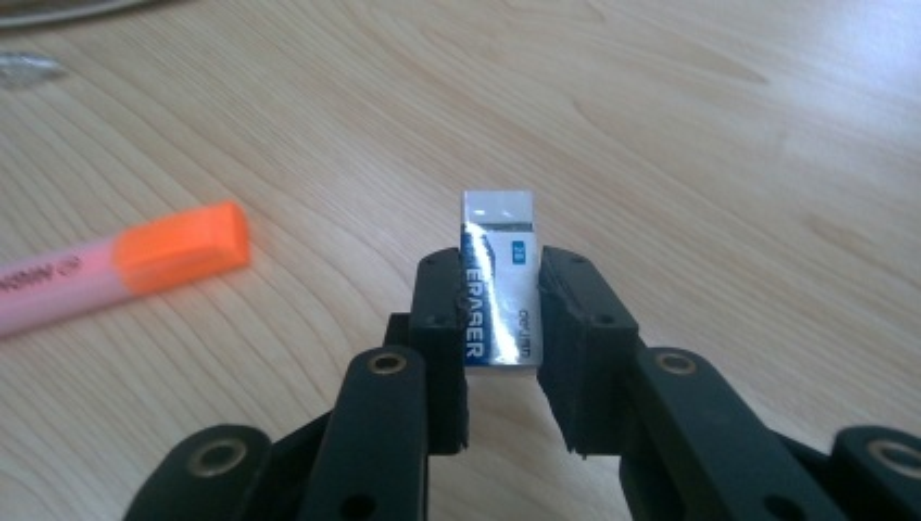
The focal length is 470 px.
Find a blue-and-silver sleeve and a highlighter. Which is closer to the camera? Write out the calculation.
Blue-and-silver sleeve: pixel (496, 285), depth ~ 9.0 cm
Highlighter: pixel (118, 265), depth ~ 15.9 cm
Comparison: 9.0 < 15.9
Answer: blue-and-silver sleeve
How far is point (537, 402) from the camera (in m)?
0.138
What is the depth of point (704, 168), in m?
0.169
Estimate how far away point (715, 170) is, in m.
0.168
